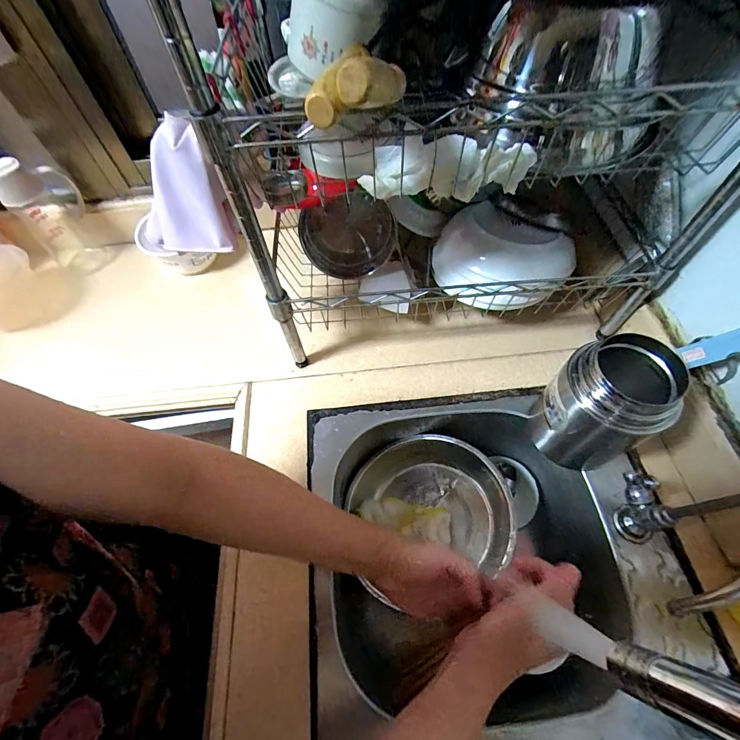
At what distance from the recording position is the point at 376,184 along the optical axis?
0.34 metres

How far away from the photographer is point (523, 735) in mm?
351

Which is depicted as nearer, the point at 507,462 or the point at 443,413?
the point at 443,413

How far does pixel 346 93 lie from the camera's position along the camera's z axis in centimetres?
22.0

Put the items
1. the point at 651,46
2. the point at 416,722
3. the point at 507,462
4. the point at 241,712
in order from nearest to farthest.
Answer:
the point at 416,722, the point at 651,46, the point at 241,712, the point at 507,462

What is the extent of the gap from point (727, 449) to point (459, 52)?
22.57 inches

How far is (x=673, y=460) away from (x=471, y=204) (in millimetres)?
443

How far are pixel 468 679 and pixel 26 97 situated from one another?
0.91 metres

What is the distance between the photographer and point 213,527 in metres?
0.31

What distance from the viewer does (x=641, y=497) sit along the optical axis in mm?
409

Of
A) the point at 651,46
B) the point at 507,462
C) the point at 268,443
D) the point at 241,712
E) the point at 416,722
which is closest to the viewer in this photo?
the point at 416,722

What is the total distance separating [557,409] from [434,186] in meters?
0.28

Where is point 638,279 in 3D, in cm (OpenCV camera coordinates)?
(33.1, -11.1, 45.2)

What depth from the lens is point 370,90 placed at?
0.22 meters

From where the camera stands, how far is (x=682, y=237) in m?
0.41

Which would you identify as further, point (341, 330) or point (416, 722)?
point (341, 330)

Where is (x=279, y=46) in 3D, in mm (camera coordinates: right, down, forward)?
(-108, -386, 437)

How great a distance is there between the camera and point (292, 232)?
55.3 cm

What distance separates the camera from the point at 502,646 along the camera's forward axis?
26.9 centimetres

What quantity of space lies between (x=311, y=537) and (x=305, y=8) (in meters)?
0.51

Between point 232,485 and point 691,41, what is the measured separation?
605 millimetres

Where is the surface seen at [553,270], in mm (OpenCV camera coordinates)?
(237, -128, 472)

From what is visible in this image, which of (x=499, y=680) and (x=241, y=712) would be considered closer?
(x=499, y=680)
